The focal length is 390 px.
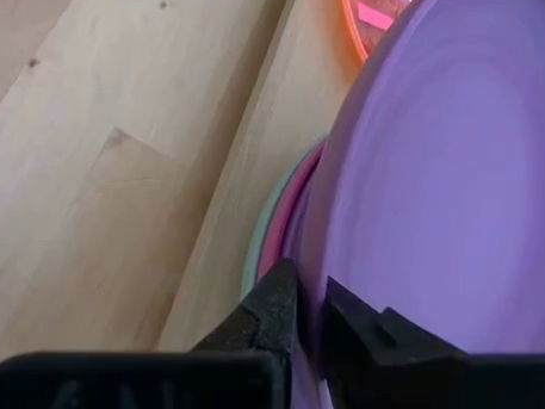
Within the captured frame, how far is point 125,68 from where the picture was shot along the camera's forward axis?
20.1 cm

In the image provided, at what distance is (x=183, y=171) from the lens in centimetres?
21.3

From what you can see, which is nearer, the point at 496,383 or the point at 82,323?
the point at 496,383

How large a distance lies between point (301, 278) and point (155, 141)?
0.142 m

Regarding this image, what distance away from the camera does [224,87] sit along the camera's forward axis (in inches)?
9.36

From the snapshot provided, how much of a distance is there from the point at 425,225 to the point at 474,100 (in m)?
0.049

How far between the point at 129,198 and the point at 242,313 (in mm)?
140

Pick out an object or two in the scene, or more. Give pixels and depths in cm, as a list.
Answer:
- magenta plate (279, 220): 13.9 cm

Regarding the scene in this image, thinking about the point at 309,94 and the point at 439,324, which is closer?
the point at 439,324

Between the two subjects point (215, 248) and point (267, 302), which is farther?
point (215, 248)

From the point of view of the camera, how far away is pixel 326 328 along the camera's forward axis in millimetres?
84

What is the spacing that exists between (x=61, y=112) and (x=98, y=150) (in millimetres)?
24

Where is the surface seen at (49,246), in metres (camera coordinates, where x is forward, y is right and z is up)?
(0.168, -0.100, -0.019)

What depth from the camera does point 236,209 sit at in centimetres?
17.8

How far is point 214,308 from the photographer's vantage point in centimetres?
16.3

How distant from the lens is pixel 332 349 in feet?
0.263

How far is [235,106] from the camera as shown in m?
0.241

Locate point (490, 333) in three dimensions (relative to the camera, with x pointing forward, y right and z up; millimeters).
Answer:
(173, 96, -57)
